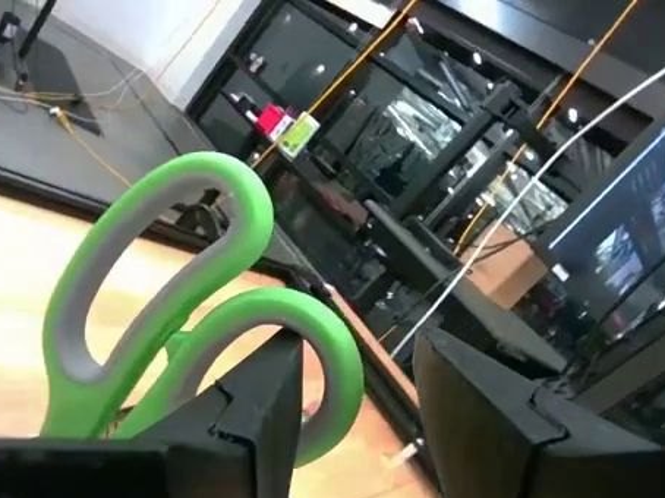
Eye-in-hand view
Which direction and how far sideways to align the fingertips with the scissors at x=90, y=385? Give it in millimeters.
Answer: Left by 62 millimeters
